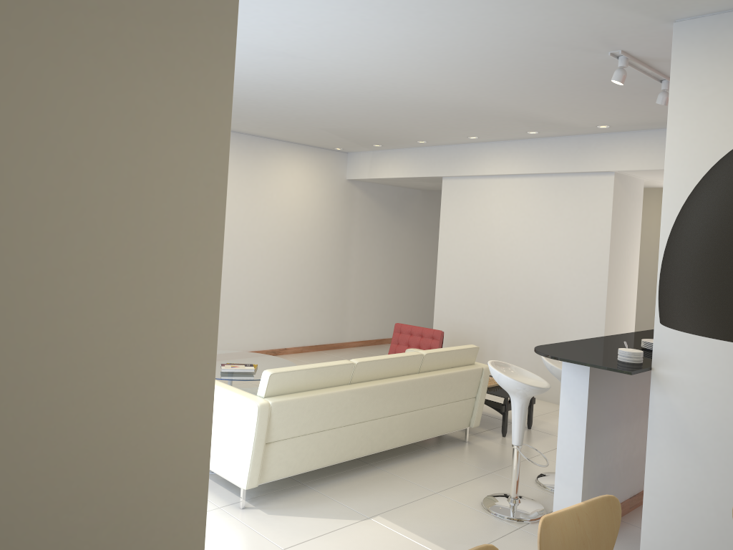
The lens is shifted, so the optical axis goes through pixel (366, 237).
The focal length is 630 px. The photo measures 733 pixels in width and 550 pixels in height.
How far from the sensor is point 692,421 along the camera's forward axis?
11.3ft

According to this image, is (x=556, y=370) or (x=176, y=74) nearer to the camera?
(x=176, y=74)

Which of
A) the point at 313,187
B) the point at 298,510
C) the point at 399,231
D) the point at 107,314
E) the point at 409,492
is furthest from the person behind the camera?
the point at 399,231

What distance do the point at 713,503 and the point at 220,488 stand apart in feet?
10.2

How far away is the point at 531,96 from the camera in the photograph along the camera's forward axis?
5.65 meters

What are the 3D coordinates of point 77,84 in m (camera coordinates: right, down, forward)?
(-0.79, -0.42, 1.74)

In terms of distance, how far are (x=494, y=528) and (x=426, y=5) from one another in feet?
10.9

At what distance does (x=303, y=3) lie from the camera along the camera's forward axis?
3.73 metres

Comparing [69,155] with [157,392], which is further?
[157,392]

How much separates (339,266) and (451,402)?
495 cm

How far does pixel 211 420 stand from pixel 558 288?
20.4 ft

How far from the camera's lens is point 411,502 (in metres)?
4.48

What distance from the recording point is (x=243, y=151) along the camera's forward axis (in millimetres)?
8900

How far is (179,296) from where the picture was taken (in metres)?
1.98

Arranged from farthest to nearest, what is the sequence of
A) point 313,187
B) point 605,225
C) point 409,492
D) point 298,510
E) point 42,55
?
point 313,187
point 605,225
point 409,492
point 298,510
point 42,55

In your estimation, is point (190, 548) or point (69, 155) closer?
point (69, 155)

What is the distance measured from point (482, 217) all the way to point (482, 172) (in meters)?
0.59

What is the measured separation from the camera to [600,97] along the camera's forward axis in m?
5.52

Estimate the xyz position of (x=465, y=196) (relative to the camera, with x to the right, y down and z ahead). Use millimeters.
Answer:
(1355, -560, 8658)

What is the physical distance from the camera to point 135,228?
1.87 m

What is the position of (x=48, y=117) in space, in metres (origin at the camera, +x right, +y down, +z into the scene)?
(-0.85, -0.32, 1.69)

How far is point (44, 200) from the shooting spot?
1.69m

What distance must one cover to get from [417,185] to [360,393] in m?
6.23
